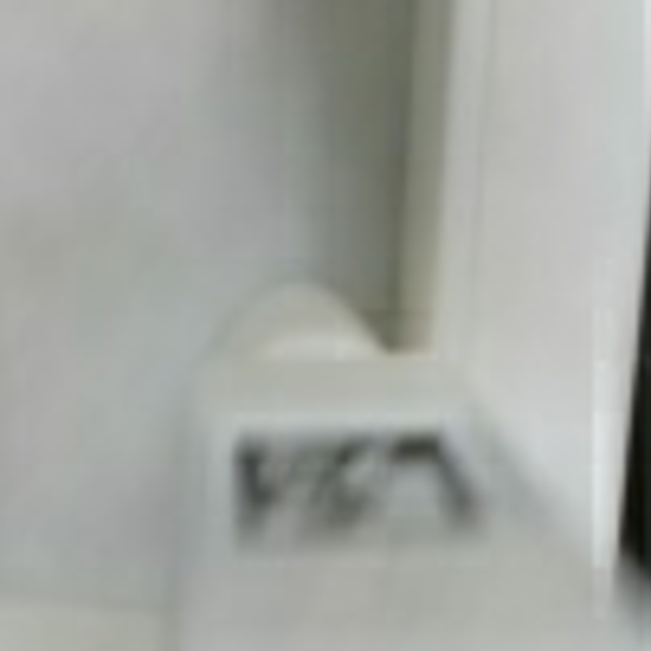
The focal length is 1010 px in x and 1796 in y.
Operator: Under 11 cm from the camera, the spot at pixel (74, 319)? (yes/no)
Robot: no
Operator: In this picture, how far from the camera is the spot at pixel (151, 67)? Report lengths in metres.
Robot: about 0.143 m
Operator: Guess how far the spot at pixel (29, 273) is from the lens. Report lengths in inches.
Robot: about 5.6 in
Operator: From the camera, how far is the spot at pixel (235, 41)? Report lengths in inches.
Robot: about 5.7 in
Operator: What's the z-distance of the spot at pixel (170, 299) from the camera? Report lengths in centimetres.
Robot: about 14.6 cm
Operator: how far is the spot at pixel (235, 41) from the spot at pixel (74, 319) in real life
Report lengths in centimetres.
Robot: about 3.2 cm
